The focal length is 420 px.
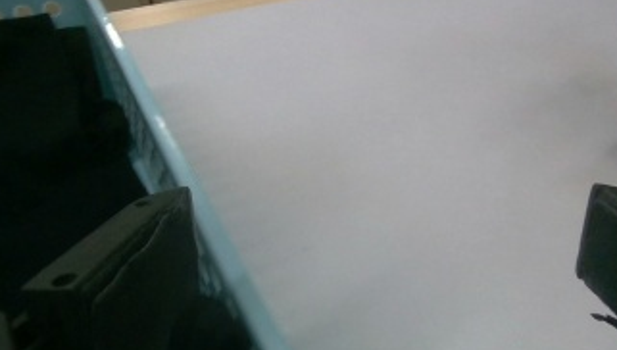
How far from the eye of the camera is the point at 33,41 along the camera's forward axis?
0.251 meters

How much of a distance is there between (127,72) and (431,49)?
28.5 centimetres

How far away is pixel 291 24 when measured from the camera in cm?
41.2

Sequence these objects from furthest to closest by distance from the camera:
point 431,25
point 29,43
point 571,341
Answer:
point 431,25 > point 29,43 > point 571,341

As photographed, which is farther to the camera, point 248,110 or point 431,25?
point 431,25

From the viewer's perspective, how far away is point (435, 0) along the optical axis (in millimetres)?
466

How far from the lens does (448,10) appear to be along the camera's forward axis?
44.6cm

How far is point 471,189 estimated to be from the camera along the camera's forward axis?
0.816 feet

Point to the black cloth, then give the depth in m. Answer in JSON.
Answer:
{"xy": [16, 139], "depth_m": 0.229}

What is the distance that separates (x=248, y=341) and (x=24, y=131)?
0.638 ft

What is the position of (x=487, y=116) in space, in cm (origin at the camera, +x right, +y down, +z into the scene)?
(13.5, -4.4, 30.4)

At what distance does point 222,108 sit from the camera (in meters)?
0.306

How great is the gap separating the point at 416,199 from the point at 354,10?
27.2 centimetres

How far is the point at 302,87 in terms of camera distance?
0.329 m

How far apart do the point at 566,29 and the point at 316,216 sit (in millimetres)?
376

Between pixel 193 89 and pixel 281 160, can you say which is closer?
pixel 281 160

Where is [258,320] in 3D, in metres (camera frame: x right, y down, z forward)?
(-0.012, 0.035, 0.102)

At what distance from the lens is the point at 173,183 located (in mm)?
147
